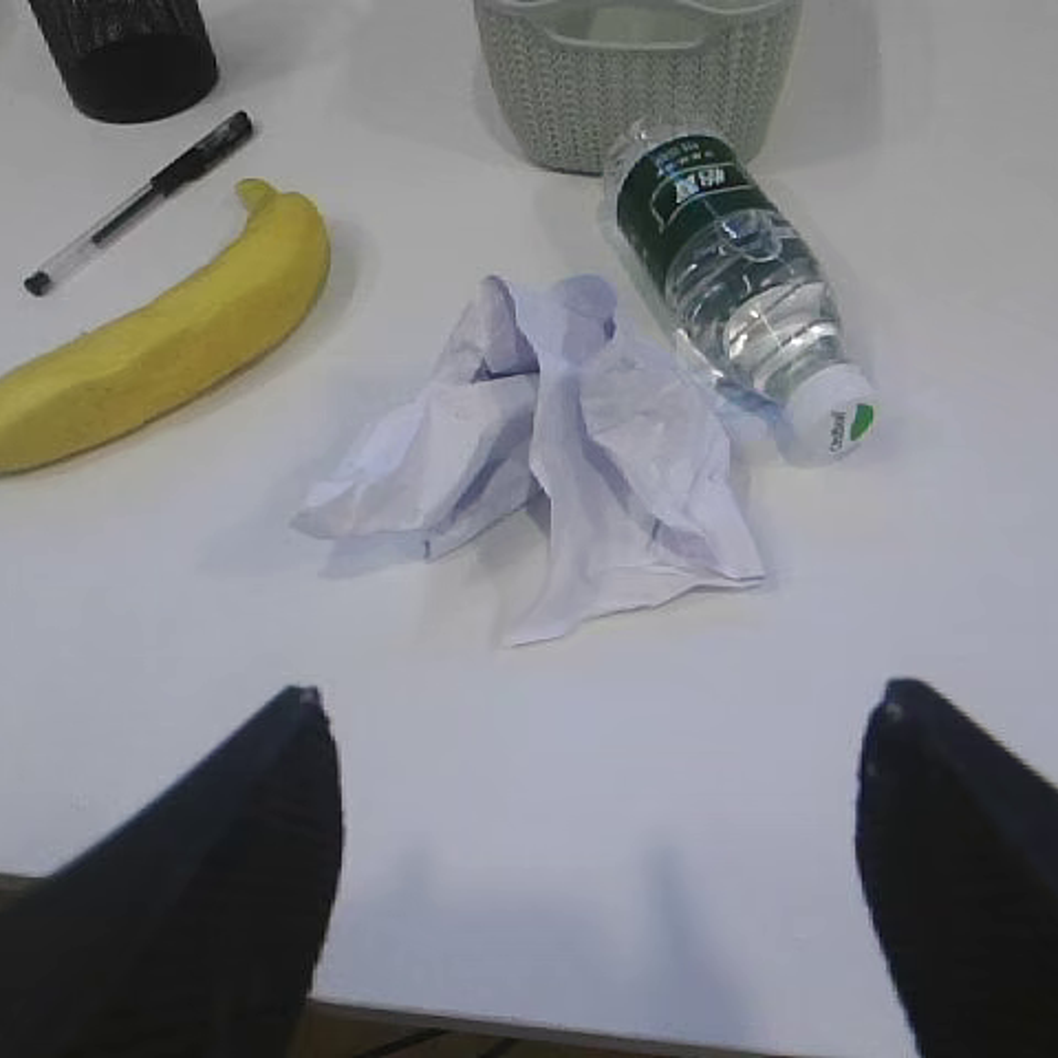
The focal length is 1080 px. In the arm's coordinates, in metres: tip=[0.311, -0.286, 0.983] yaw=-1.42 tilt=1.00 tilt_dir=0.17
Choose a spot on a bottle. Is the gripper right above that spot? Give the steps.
Bottle: at (743, 287)
Where the gripper would land: (609, 1000)
Error right in the image ~ 0.058 m
Error up in the image ~ 0.244 m
Image right, in the arm's axes = (cos(yaw), sin(yaw)) = (cos(-1.42), sin(-1.42)) = (0.150, -0.989)
Image up, in the arm's axes = (-sin(yaw), cos(yaw)) = (0.989, 0.150)
Move = error right * image right + error up * image up = 0.058 * (0.150, -0.989) + 0.244 * (0.989, 0.150) = (0.250, -0.021) m
New position = tip + move = (0.311, -0.286) + (0.250, -0.021) = (0.561, -0.307) m
Distance to move = sqrt(0.250**2 + (-0.021)**2) = 0.251 m
Lined up (within 0.02 m)? 0.251 >= 0.02, so no
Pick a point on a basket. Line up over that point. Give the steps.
Basket: at (578, 67)
Where the gripper would land: (609, 1000)
Error right in the image ~ -0.004 m
Error up in the image ~ 0.369 m
Image right, in the arm's axes = (cos(yaw), sin(yaw)) = (cos(-1.42), sin(-1.42)) = (0.150, -0.989)
Image up, in the arm's axes = (-sin(yaw), cos(yaw)) = (0.989, 0.150)
Move = error right * image right + error up * image up = -0.004 * (0.150, -0.989) + 0.369 * (0.989, 0.150) = (0.364, 0.059) m
New position = tip + move = (0.311, -0.286) + (0.364, 0.059) = (0.675, -0.227) m
Distance to move = sqrt(0.364**2 + 0.059**2) = 0.369 m
Lined up before the move (within 0.02 m)? 0.369 >= 0.02, so no
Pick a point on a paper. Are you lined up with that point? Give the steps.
Paper: at (547, 397)
Where the gripper would land: (609, 1000)
Error right in the image ~ -0.016 m
Error up in the image ~ 0.175 m
Image right, in the arm's axes = (cos(yaw), sin(yaw)) = (cos(-1.42), sin(-1.42)) = (0.150, -0.989)
Image up, in the arm's axes = (-sin(yaw), cos(yaw)) = (0.989, 0.150)
Move = error right * image right + error up * image up = -0.016 * (0.150, -0.989) + 0.175 * (0.989, 0.150) = (0.171, 0.042) m
New position = tip + move = (0.311, -0.286) + (0.171, 0.042) = (0.482, -0.244) m
Distance to move = sqrt(0.171**2 + 0.042**2) = 0.176 m
Lined up (within 0.02 m)? 0.176 >= 0.02, so no
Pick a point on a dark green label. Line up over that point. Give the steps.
Dark green label: at (691, 181)
Where the gripper would land: (609, 1000)
Error right in the image ~ 0.041 m
Error up in the image ~ 0.296 m
Image right, in the arm's axes = (cos(yaw), sin(yaw)) = (cos(-1.42), sin(-1.42)) = (0.150, -0.989)
Image up, in the arm's axes = (-sin(yaw), cos(yaw)) = (0.989, 0.150)
Move = error right * image right + error up * image up = 0.041 * (0.150, -0.989) + 0.296 * (0.989, 0.150) = (0.299, 0.004) m
New position = tip + move = (0.311, -0.286) + (0.299, 0.004) = (0.610, -0.282) m
Distance to move = sqrt(0.299**2 + 0.004**2) = 0.299 m
Lined up before the move (within 0.02 m)? 0.299 >= 0.02, so no
